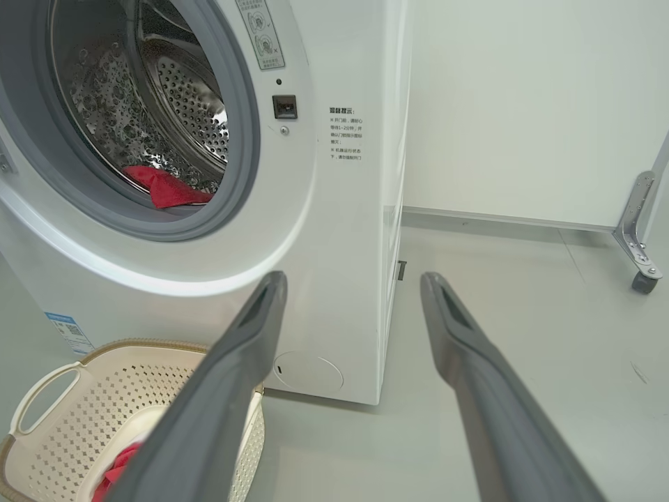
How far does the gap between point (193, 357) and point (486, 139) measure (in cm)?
76.4

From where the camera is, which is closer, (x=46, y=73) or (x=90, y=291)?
(x=46, y=73)

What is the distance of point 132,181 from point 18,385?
468mm

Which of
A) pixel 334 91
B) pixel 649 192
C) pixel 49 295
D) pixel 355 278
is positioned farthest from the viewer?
pixel 649 192

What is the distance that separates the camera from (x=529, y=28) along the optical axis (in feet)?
2.141

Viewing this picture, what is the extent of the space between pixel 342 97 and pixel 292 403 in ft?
1.559

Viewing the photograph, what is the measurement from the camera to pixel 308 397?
569mm

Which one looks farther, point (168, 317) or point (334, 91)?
point (168, 317)

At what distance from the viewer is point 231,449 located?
6.4 centimetres

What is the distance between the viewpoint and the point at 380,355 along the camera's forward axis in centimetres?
45.9

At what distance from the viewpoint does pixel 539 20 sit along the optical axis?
0.641 meters

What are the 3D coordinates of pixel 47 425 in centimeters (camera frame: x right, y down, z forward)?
(-35.7, 21.8, 41.8)

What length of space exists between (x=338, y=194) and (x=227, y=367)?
0.270m

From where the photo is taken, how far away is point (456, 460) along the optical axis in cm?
47.8

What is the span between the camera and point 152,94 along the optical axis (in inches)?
26.72

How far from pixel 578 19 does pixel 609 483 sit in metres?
0.782

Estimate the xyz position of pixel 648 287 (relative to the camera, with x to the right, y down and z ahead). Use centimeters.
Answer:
(70.0, 8.2, 73.5)

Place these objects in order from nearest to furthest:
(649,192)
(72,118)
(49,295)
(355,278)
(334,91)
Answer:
(334,91), (355,278), (72,118), (49,295), (649,192)

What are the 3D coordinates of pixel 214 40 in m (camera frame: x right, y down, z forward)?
(-0.100, -0.176, 0.285)

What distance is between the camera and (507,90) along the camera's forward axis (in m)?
0.730

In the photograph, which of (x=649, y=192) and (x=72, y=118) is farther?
(x=649, y=192)

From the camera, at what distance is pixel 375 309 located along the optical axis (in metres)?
0.403

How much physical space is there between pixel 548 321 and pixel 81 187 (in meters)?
0.834
